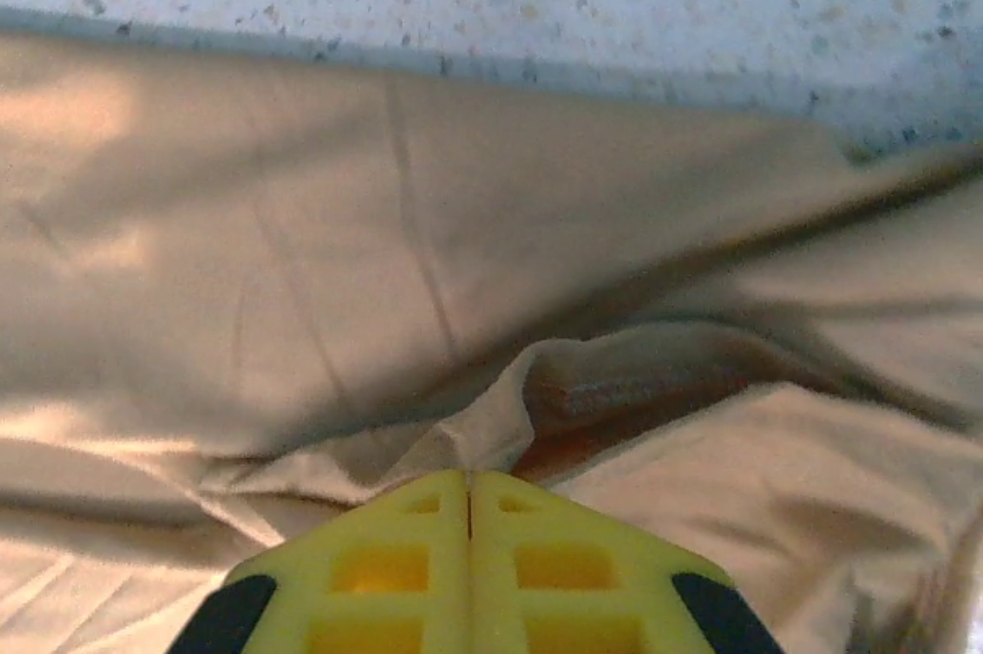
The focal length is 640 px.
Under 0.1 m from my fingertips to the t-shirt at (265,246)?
yes

